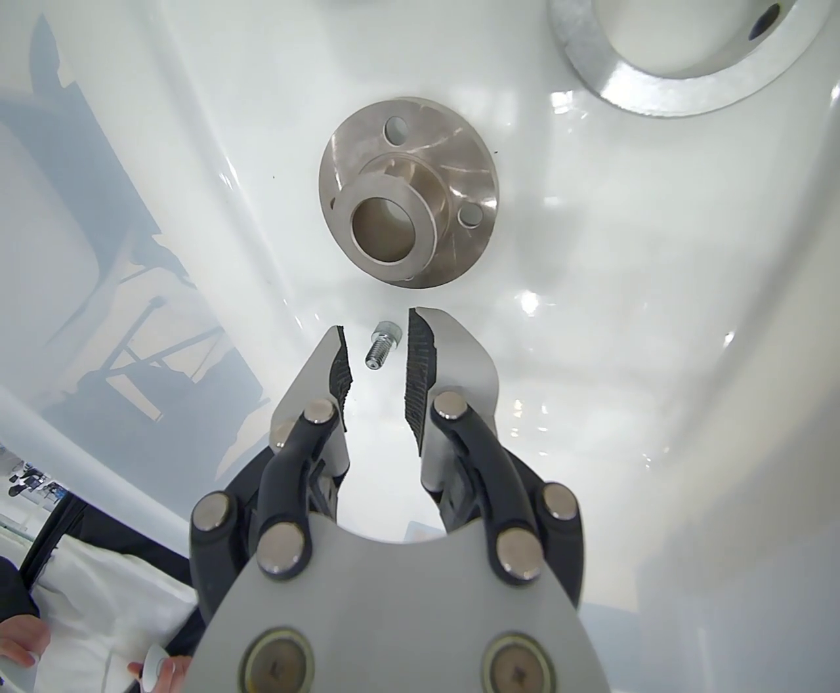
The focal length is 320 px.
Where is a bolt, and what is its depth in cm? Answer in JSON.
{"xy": [380, 344], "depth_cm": 13.5}
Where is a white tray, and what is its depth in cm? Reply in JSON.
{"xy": [591, 342], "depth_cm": 11.4}
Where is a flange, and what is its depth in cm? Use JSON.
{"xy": [405, 200], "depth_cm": 7.7}
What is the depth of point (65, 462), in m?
0.078
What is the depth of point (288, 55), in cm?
8.3
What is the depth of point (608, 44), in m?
0.053
